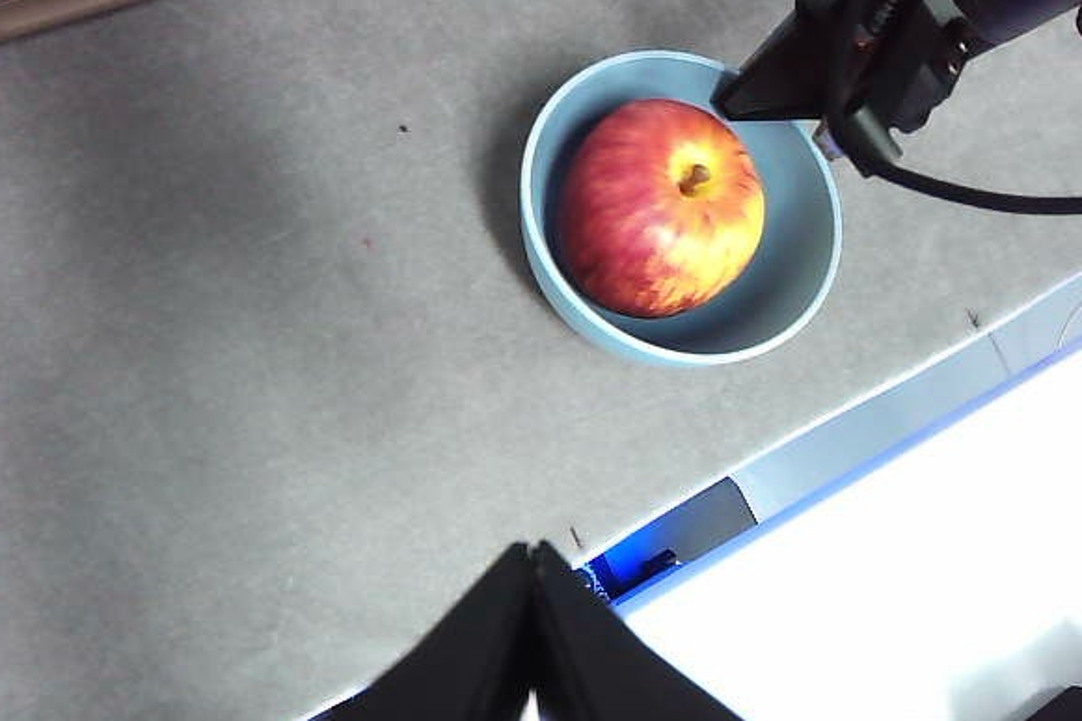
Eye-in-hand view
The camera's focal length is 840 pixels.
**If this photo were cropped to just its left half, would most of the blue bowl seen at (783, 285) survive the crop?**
no

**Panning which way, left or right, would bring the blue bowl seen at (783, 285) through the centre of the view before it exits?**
right

